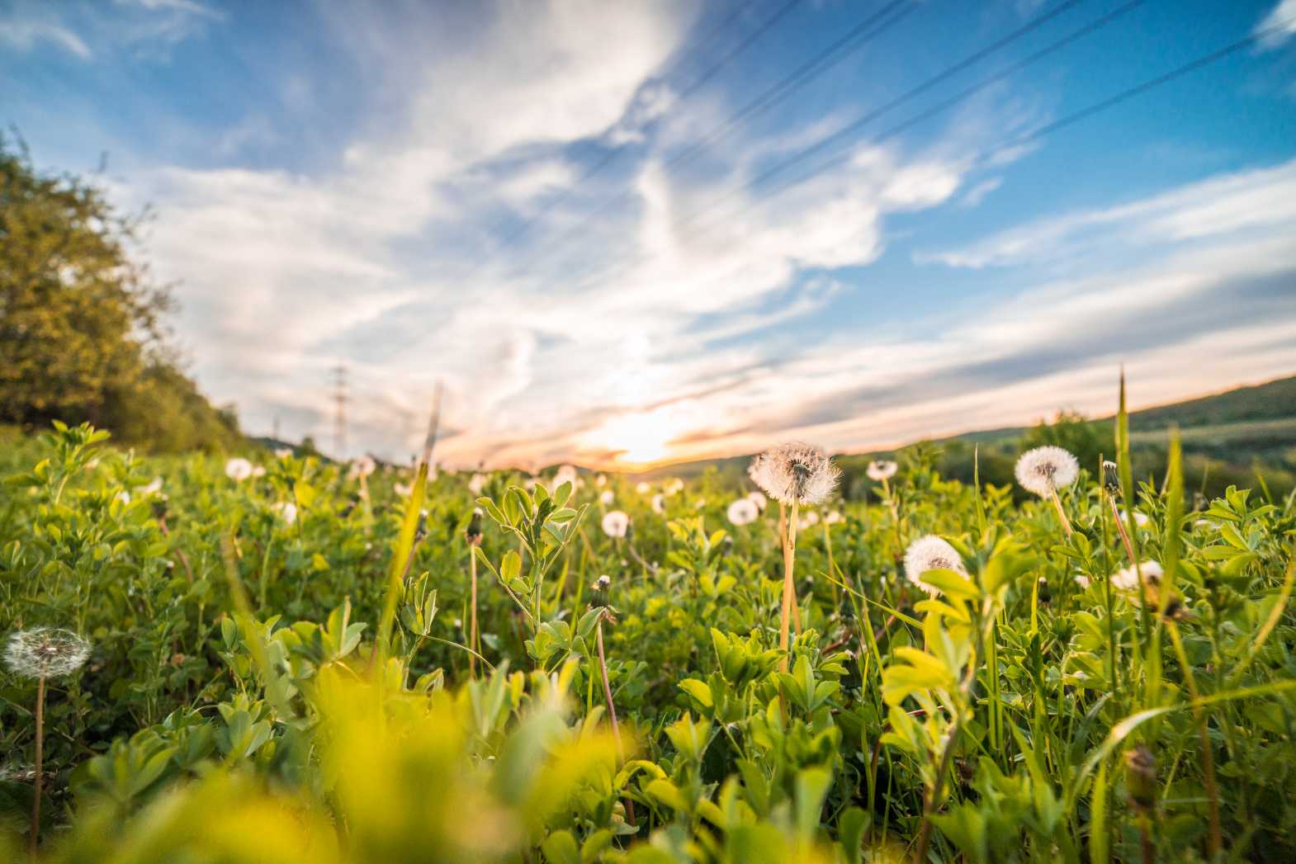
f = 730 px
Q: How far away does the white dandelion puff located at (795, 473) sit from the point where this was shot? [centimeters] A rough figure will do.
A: Relative to the camera, the white dandelion puff located at (795, 473) sits at a depth of 36 cm.
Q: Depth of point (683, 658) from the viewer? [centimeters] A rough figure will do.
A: The image puts point (683, 658) at a depth of 42 cm.
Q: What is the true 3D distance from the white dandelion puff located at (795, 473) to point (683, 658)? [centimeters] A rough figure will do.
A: As the crow flies, the white dandelion puff located at (795, 473) to point (683, 658) is 14 cm.
